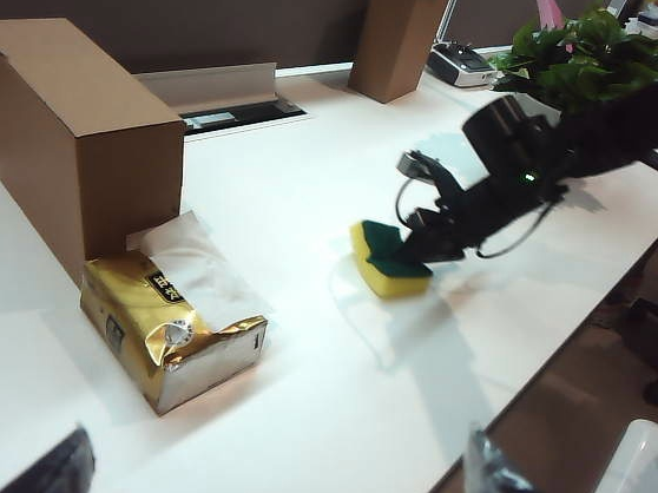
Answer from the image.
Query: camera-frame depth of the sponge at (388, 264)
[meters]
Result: 0.611 m
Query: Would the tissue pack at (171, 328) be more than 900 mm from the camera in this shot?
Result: no
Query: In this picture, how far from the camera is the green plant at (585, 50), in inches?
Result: 33.5 in
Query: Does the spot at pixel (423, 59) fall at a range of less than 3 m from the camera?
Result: yes
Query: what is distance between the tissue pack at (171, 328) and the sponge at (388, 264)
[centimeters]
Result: 27.4 cm
